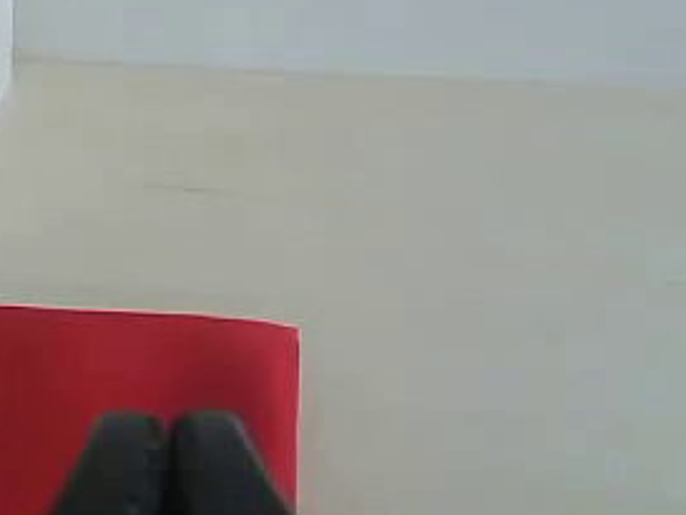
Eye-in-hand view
**Question:** checking depth order, pixel (x=647, y=13) or pixel (x=531, y=317) nearer the camera?
**Answer:** pixel (x=531, y=317)

**Question:** How far away does pixel (x=227, y=106) sit from the point where this was shot (mm)?
**Answer:** 670

**Question:** How much distance separates the camera from pixel (x=358, y=6) (mm)?
**Answer:** 692

**Question:** Find the distance between pixel (x=327, y=460) and the camera. [mm]
**Answer:** 445

**Question:** Looking at this photo, what's the depth of pixel (x=503, y=232) (mm)?
**Answer:** 583

**Question:** Give me the depth of pixel (x=415, y=141). [mm]
**Answer:** 649

